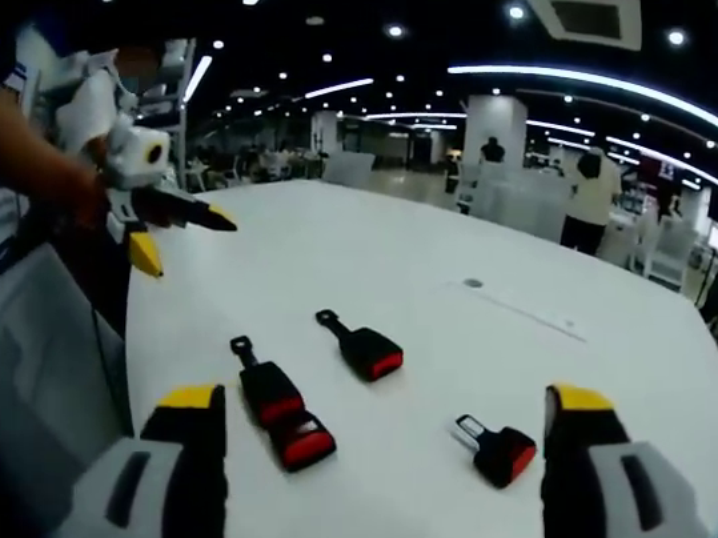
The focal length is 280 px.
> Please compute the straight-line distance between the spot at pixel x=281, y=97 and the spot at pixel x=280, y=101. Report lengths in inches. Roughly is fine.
around 4 in
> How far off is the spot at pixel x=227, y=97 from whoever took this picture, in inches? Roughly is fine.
around 196 in
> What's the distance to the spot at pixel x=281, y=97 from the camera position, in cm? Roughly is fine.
around 555 cm
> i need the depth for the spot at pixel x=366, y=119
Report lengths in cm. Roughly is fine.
around 584 cm
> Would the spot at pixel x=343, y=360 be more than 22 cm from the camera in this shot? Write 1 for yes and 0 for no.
1
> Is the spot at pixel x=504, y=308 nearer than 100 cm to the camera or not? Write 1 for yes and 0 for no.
1
